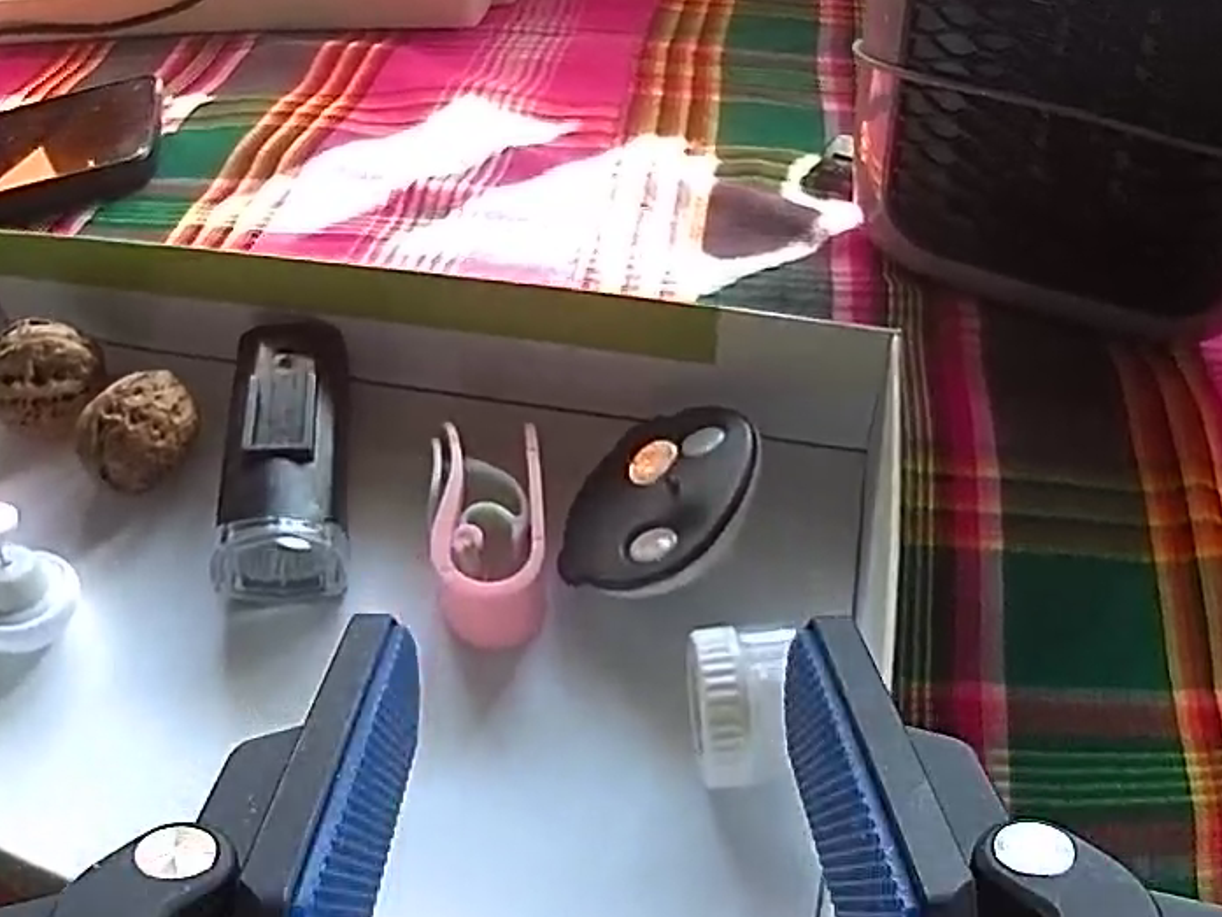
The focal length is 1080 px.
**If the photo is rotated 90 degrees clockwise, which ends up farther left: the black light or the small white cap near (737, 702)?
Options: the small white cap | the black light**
the small white cap

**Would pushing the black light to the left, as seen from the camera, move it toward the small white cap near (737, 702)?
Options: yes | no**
no

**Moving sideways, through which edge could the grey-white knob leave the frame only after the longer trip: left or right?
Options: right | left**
right

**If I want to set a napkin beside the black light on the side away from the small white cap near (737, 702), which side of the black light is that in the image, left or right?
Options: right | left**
left

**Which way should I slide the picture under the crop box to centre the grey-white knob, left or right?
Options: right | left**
right

